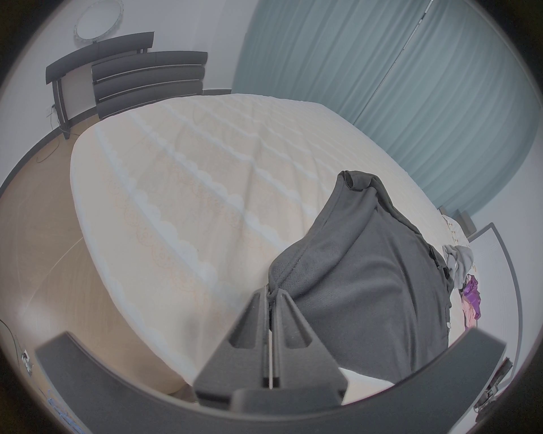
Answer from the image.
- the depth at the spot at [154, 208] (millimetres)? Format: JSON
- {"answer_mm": 131}
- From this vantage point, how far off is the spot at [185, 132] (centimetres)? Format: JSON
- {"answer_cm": 21.0}
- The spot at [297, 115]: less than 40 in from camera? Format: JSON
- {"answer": true}
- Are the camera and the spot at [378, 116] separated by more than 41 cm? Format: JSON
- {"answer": true}
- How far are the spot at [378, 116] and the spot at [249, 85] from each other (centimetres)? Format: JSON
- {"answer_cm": 154.6}
